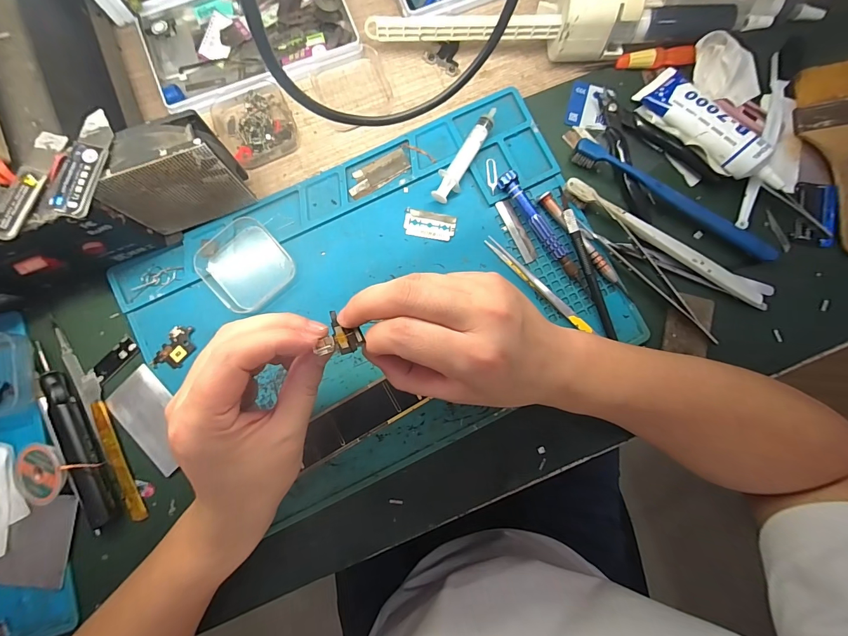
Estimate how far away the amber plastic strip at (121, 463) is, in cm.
28.6
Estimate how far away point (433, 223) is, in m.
0.31
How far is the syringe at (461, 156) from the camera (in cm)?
30.9
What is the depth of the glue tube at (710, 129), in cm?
30.5
